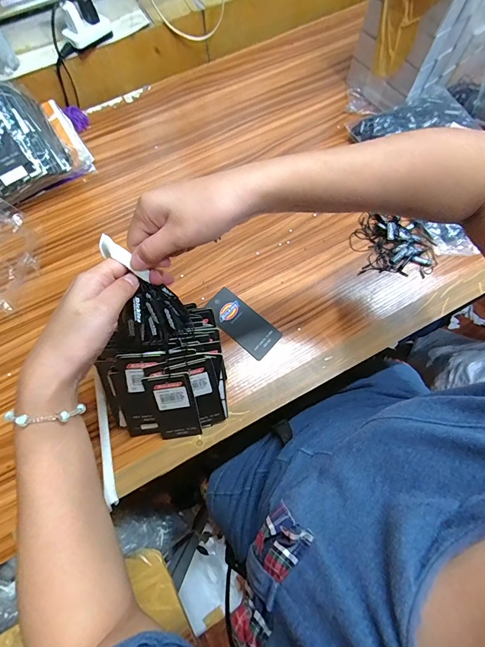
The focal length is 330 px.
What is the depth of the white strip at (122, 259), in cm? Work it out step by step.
Endpoints: (98, 242), (150, 281)
Physical size: about 5.7 cm
Apparent size = sqrt((150 - 98)^2 + (281 - 242)^2) = 65 px
Distance = focal length * physical size / apparent size = 330 * 5.7 / 65 = 28.9 cm
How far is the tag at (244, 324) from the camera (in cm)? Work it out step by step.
Endpoints: (211, 298), (271, 348)
Physical size: about 10.8 cm
Apparent size = sqrt((271 - 211)^2 + (348 - 298)^2) = 78 px
Distance = focal length * physical size / apparent size = 330 * 10.8 / 78 = 45.7 cm
